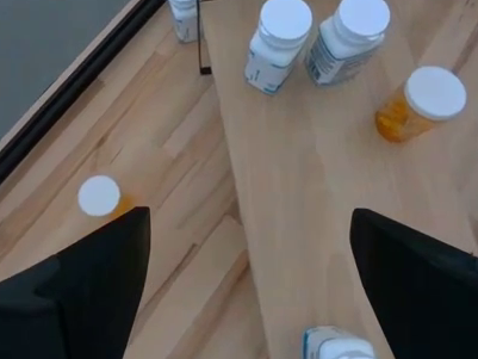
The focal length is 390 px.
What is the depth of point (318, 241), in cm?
32.9
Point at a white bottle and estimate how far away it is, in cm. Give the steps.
Position in the image: (280, 37)
Opposite edges: (254, 34), (298, 52)
Apparent size = √((298 - 254)² + (52 - 34)²) = 48 px
Actual size ≈ 3.7 cm
Distance from the camera = focal length · actual size / apparent size = 390 · 3.7 / 48 = 30.1 cm
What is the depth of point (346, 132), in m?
0.354
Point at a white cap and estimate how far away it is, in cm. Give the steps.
Position in the image: (97, 195)
Opposite edges: (78, 196), (119, 196)
Apparent size = 119 - 78 = 41 px
Actual size ≈ 4.5 cm
Distance from the camera = focal length · actual size / apparent size = 390 · 4.5 / 41 = 42.8 cm
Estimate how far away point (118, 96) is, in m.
0.515
